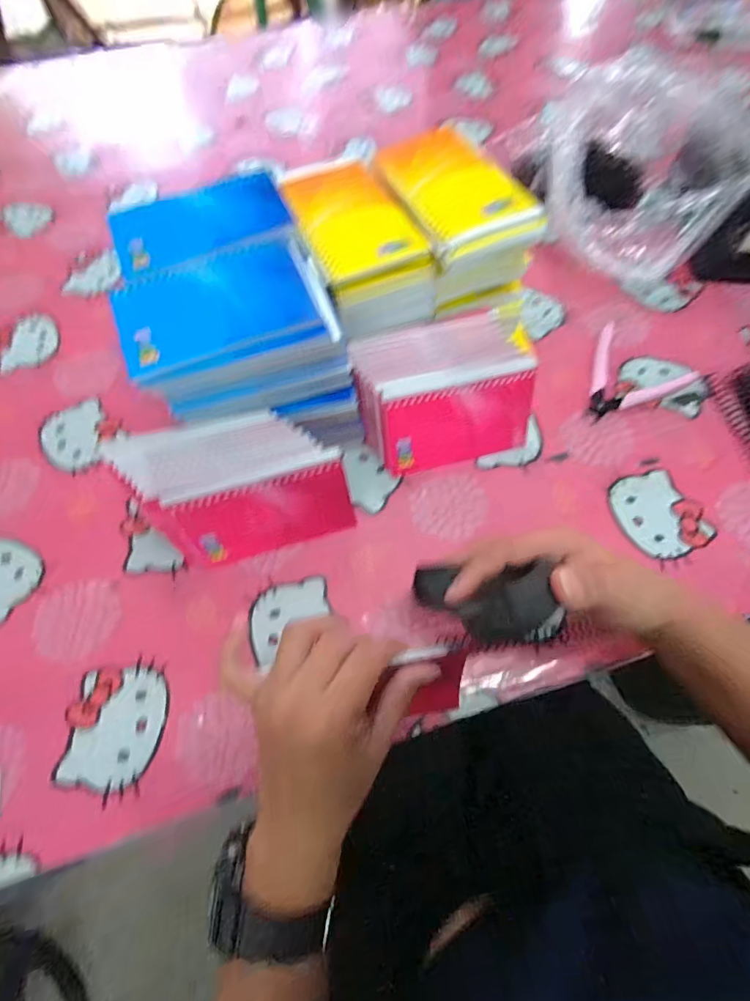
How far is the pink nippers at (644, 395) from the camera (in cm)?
42.6
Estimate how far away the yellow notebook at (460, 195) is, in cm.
34.3
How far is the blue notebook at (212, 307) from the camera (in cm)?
29.8
